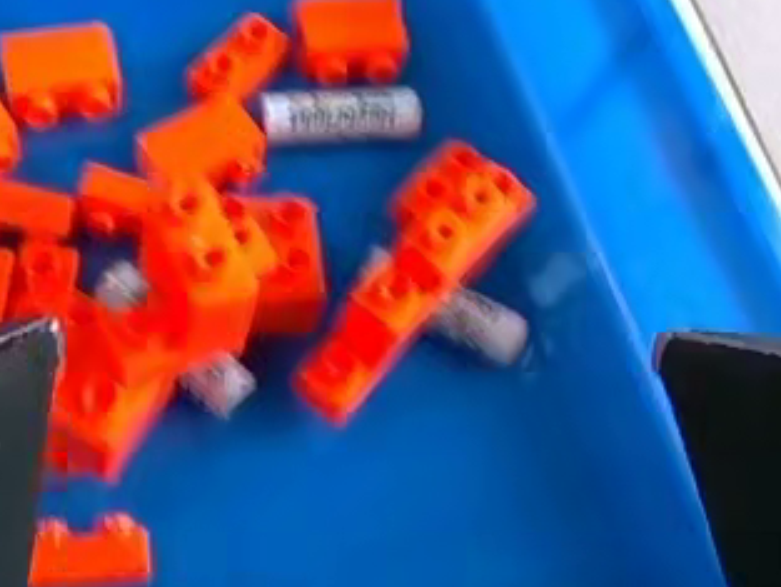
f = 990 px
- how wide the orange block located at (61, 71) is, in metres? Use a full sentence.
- A gripper closing on the orange block located at (61, 71) needs an opening of about 0.030 metres.
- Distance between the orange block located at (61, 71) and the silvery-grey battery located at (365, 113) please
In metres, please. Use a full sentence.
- From the orange block located at (61, 71) to the silvery-grey battery located at (365, 113) it is 0.083 metres.
